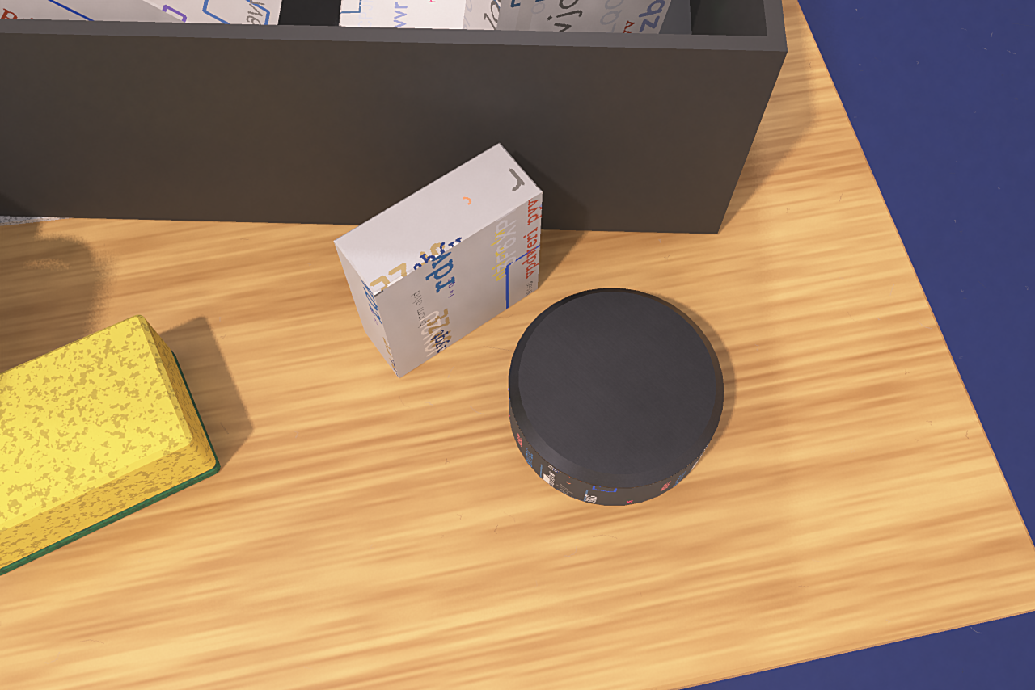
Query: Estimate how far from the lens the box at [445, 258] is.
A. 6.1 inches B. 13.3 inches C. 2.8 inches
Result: B
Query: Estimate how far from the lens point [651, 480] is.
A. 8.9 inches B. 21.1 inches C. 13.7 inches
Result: C
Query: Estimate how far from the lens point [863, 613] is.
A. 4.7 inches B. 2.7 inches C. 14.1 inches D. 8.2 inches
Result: C
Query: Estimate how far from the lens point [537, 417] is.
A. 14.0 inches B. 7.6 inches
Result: A
